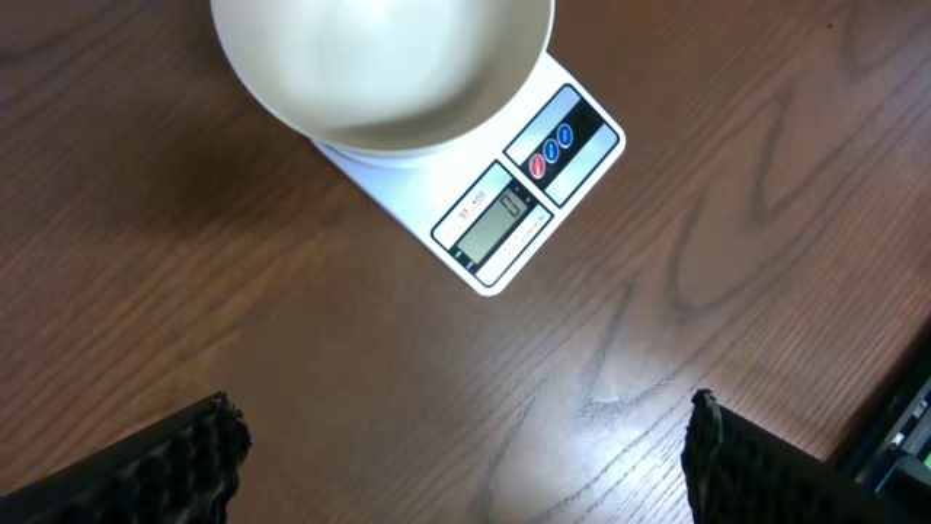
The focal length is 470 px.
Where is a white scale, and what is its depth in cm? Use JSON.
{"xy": [483, 197], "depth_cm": 31.3}
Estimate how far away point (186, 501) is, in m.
0.082
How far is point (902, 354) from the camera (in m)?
0.354
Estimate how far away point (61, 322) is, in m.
0.304
